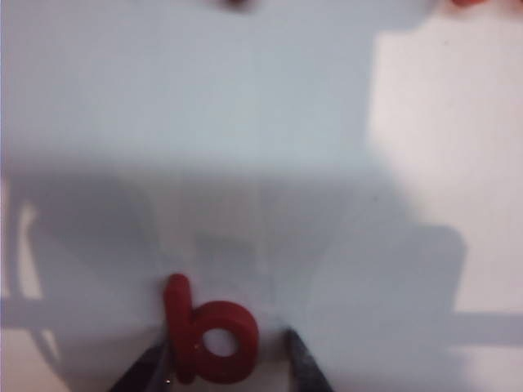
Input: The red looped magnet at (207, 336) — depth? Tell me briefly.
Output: 94 mm, roughly.
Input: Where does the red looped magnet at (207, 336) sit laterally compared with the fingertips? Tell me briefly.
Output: Something like 6 mm left.
